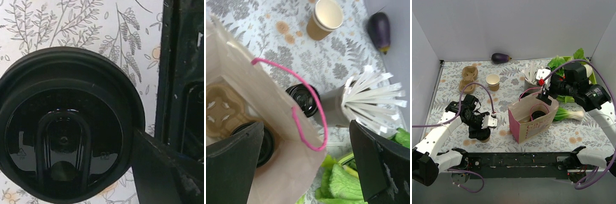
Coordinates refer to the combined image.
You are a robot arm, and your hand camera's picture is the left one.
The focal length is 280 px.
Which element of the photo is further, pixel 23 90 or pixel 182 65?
pixel 182 65

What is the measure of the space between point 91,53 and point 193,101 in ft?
0.497

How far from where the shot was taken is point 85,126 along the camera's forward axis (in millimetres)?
133

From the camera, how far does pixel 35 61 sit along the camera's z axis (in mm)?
132

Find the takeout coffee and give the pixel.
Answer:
(61, 80)

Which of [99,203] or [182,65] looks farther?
[99,203]

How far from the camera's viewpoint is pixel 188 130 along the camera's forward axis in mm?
271

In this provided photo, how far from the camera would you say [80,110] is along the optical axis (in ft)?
0.431

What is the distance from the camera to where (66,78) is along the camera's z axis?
12.3 cm

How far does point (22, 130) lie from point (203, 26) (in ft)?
0.594

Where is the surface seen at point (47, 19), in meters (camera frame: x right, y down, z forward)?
(-0.044, -0.066, 0.216)

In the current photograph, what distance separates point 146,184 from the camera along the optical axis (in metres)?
0.122

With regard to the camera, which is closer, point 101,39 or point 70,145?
point 70,145

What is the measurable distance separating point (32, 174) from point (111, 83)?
0.207 feet

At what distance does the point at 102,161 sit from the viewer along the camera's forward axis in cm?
14.5

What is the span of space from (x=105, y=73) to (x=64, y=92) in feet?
0.079

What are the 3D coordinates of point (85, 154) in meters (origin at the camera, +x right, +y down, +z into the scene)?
(-0.009, 0.027, 0.140)

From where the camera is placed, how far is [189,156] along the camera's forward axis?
0.911 feet
